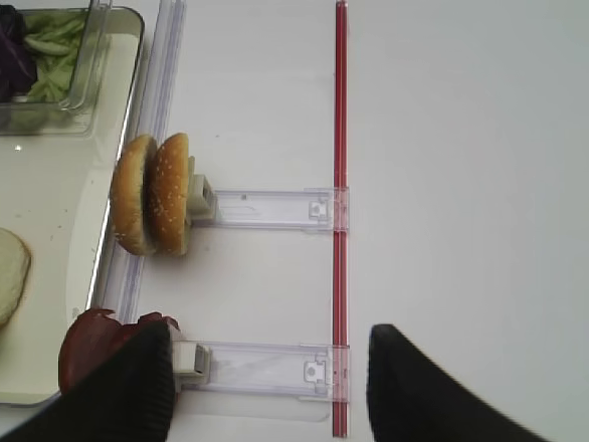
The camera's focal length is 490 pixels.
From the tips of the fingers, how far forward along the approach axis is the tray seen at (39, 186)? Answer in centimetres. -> About 31.5 cm
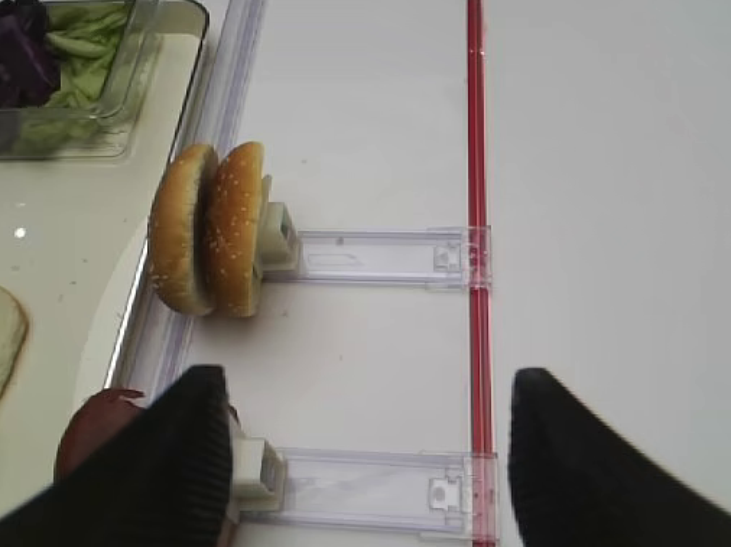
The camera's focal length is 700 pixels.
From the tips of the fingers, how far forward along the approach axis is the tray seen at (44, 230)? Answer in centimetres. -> About 30.5 cm
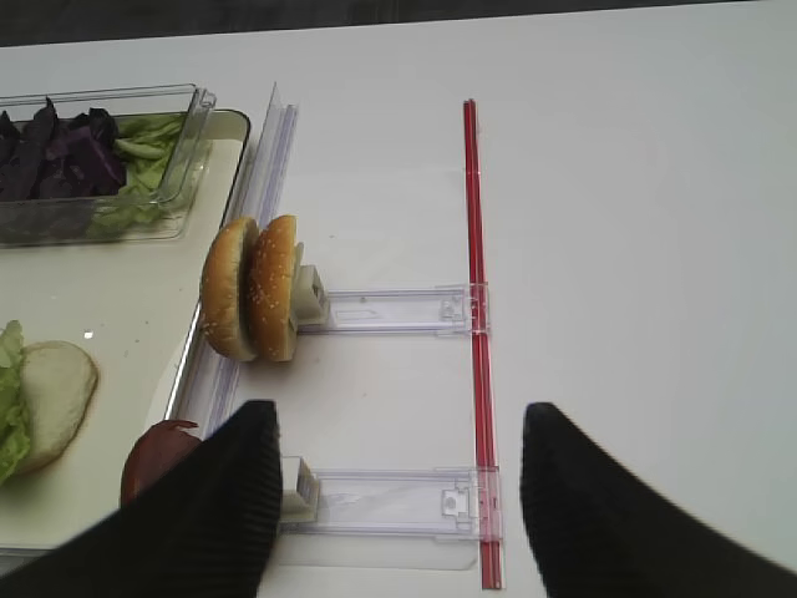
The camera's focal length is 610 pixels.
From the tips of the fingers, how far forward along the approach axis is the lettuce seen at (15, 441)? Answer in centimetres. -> About 19.0 cm
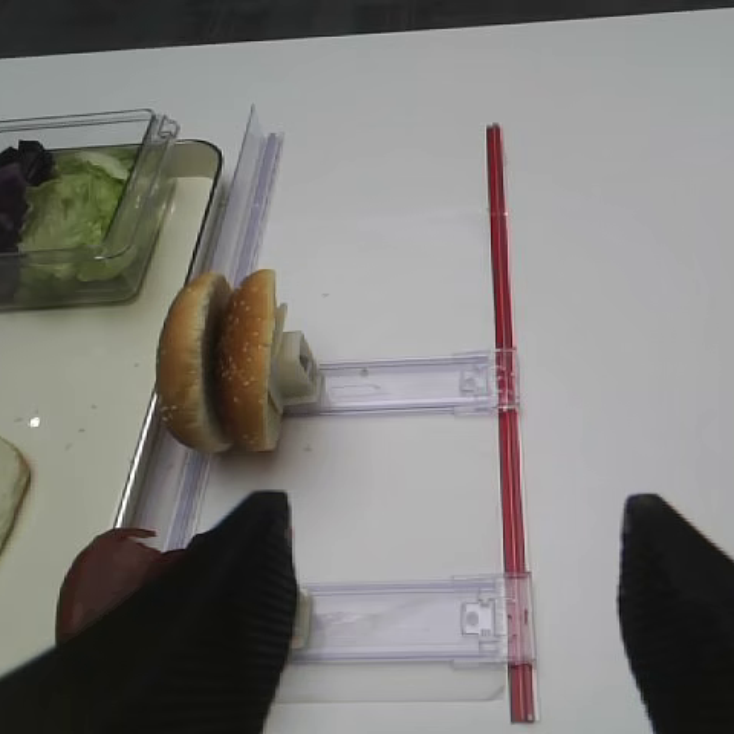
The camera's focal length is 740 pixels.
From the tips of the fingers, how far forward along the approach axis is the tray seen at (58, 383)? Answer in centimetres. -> About 29.6 cm
